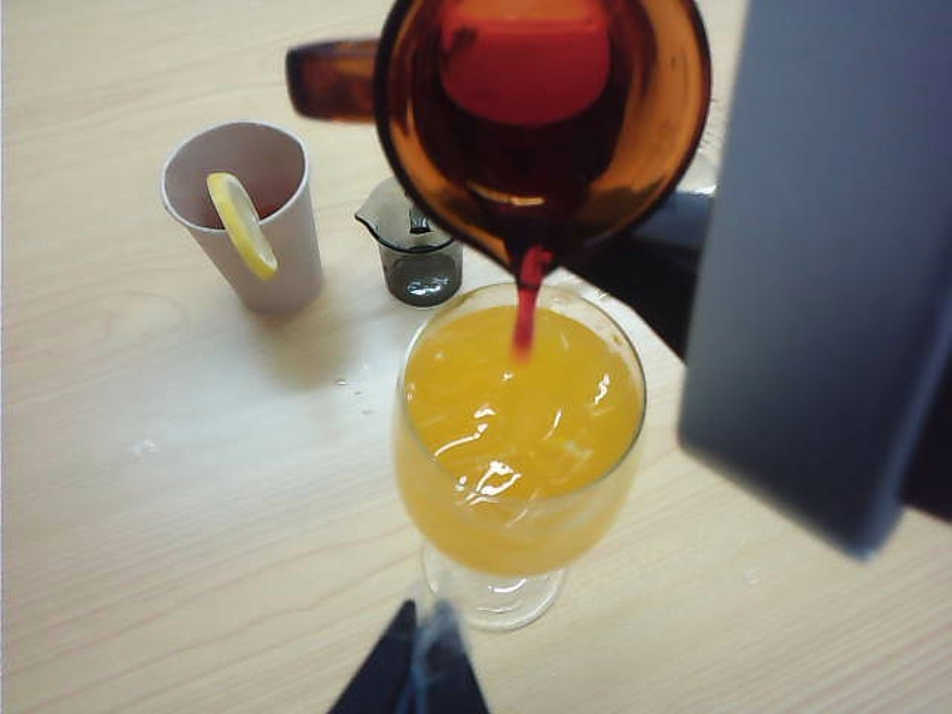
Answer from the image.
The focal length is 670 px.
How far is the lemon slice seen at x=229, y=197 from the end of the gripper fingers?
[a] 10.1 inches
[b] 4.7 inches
a
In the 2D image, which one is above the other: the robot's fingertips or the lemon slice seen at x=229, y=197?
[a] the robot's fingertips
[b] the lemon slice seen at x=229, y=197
b
